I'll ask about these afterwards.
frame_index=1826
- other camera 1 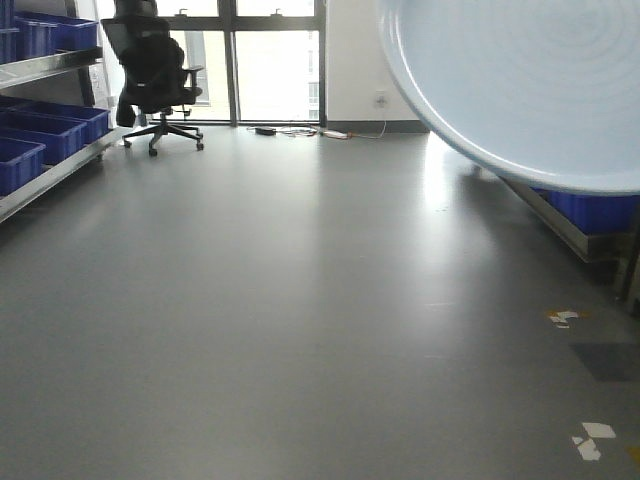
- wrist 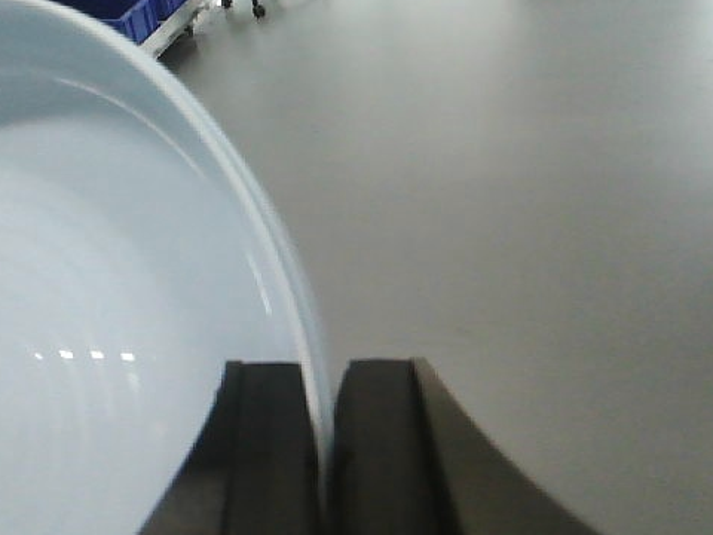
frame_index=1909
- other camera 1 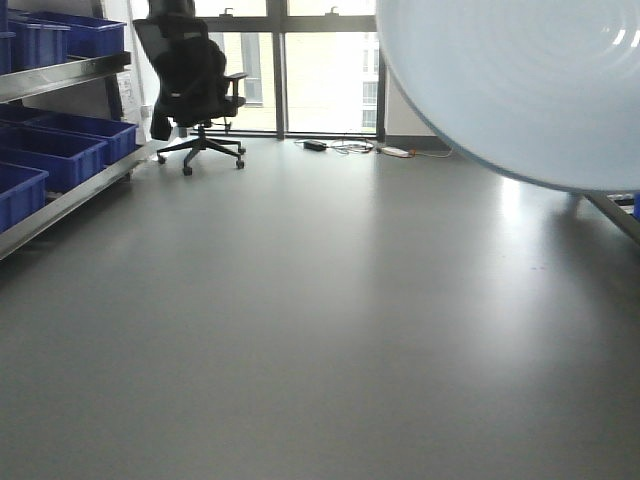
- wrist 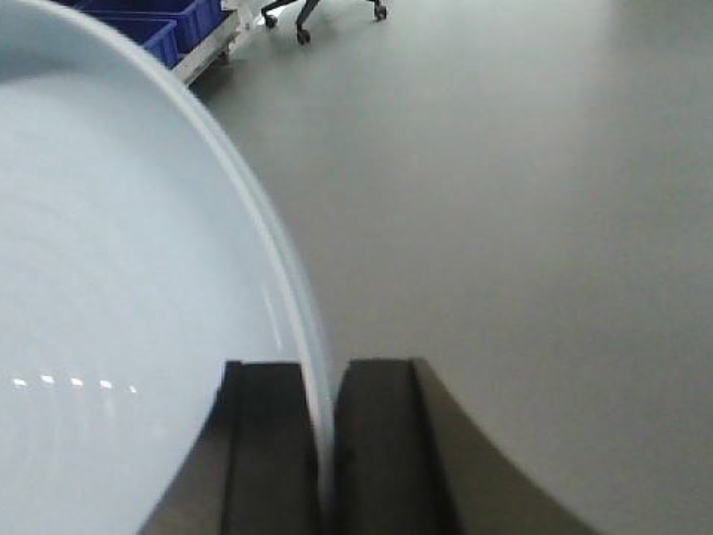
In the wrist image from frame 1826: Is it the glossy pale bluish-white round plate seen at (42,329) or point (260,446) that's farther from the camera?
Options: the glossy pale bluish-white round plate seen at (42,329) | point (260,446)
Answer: the glossy pale bluish-white round plate seen at (42,329)
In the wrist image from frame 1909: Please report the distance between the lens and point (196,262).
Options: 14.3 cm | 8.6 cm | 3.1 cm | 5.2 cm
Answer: 14.3 cm
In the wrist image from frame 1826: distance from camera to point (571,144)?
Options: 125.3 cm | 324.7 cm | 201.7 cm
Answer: 201.7 cm
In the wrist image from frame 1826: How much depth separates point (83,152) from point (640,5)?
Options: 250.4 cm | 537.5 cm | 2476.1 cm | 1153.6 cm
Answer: 250.4 cm
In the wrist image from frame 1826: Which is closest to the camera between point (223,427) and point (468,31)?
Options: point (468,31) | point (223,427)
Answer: point (223,427)
